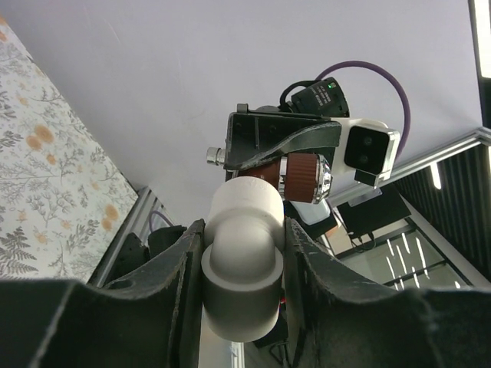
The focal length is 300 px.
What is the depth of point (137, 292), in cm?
6.2
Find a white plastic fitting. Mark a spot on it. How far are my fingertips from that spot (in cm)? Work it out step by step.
Where the fingertips would meet: at (246, 224), depth ≈ 14.9 cm
White plastic fitting: at (244, 233), depth ≈ 11.7 cm
Forward = object depth − fingertip depth = 11.7 − 14.9 = -3.2 cm
Right of the fingertips ≈ 0.0 cm
Down from the fingertips ≈ -0.1 cm
Total distance = √(forward² + right² + down²) = √((-3.2)² + 0.0² + (-0.1)²) = 3.2 cm
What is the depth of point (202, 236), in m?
0.120
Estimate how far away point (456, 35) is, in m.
0.722
